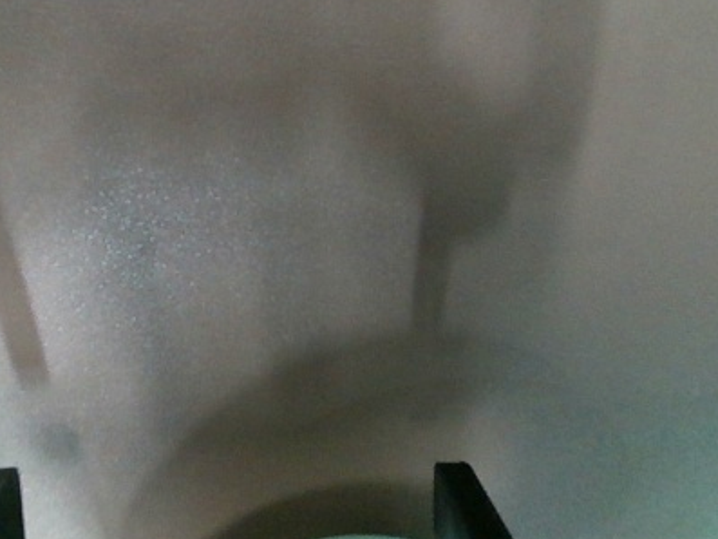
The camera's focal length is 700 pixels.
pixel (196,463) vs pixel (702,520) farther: Pixel (702,520).
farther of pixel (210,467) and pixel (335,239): Pixel (210,467).
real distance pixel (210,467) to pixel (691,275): 13.0 cm.
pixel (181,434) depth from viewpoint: 17.5 cm.
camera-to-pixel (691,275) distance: 18.2 cm.
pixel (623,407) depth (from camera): 20.3 cm.
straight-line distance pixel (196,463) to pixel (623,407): 11.7 cm.
